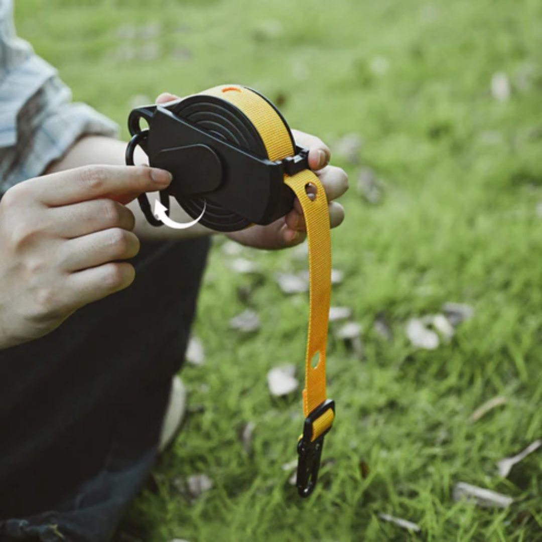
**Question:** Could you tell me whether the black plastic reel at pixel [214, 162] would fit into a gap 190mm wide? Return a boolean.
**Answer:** True

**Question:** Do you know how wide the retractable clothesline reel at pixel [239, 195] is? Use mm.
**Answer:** Somewhere near 95mm.

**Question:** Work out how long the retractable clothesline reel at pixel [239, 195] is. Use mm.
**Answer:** 229mm end to end.

